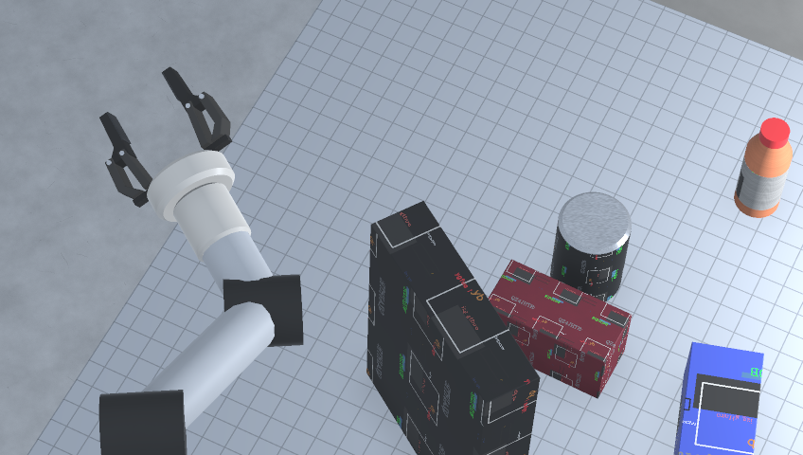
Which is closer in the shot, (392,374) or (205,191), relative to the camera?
(205,191)

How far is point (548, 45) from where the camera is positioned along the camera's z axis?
105.26 inches

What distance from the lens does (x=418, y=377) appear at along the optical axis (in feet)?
7.47

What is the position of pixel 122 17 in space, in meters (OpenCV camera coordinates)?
(-0.440, -0.331, 3.811)

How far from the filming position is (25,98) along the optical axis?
3722mm

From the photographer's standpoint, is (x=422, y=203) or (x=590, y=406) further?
(x=590, y=406)

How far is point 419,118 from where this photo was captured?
2616 mm

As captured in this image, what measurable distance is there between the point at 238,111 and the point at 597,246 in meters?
1.40

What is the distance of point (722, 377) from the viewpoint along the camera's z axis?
2374 millimetres

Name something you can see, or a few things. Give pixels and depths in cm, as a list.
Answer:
- can [592,244]: 240.4 cm
- box [562,327]: 239.3 cm

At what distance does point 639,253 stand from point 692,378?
20.2 cm

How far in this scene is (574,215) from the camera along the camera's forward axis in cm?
242.2

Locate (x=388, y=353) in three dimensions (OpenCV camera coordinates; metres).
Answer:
(-0.012, 0.121, 2.335)

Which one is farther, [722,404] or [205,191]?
[722,404]

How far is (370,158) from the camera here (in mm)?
2586

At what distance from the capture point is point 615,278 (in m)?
2.46

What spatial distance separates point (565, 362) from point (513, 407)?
0.887 feet

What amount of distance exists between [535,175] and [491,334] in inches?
18.12
